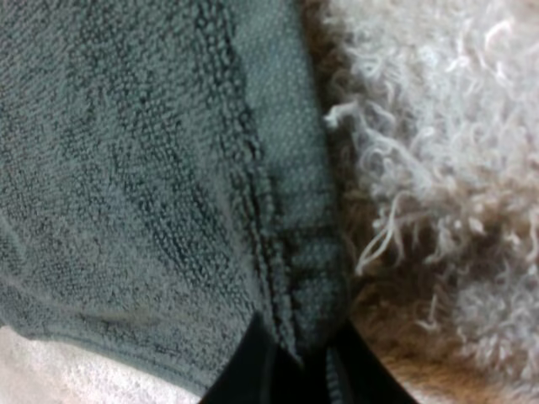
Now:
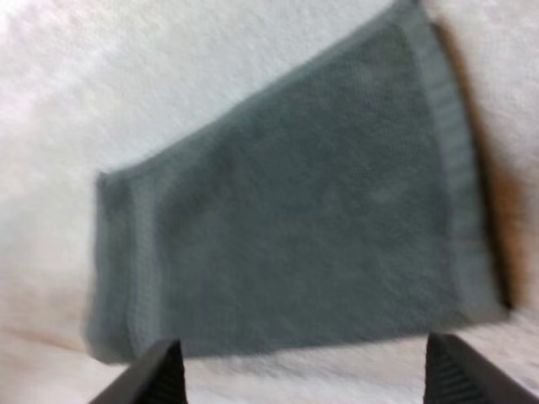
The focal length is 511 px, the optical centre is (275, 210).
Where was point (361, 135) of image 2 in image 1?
out of view
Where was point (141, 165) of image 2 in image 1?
out of view
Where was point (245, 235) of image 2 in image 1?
out of view
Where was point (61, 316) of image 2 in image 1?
out of view
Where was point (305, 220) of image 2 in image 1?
out of view
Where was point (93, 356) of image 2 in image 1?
out of view
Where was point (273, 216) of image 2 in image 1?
out of view
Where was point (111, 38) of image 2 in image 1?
out of view
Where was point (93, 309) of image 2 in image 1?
out of view
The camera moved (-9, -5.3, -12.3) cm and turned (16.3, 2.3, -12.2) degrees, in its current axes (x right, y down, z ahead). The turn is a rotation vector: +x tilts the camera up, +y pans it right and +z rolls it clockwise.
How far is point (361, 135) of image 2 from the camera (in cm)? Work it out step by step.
Match in image 1: out of view, so can't triangulate
Depth ≈ 25.5 cm
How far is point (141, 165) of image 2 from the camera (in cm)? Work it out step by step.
Match in image 1: out of view, so can't triangulate
Depth ≈ 36.4 cm
